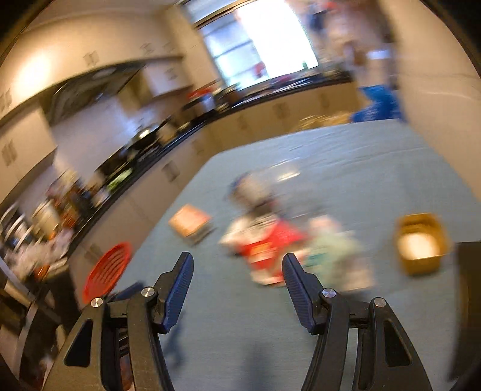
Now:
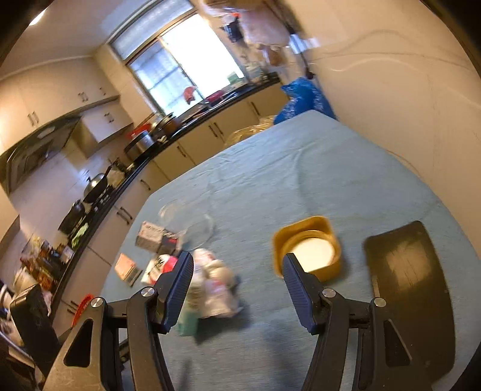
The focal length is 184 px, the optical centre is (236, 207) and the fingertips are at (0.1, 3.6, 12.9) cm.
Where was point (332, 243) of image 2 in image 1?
[437, 240]
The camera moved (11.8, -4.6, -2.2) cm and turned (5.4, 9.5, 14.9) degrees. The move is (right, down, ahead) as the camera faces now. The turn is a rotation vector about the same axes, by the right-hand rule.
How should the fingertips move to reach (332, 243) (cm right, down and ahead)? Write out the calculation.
Match in image 1: (437, 240)
Lens distortion: too large to triangulate
Estimated depth ≈ 16.9 cm
Right of the camera ≈ 9.9 cm
Down from the camera ≈ 3.7 cm
From the fingertips = (right, down, depth) - fingertips = (9.9, 3.7, 16.9) - (0.1, 3.6, 12.9) = (9.8, 0.1, 4.0) cm
Between the fingers? no
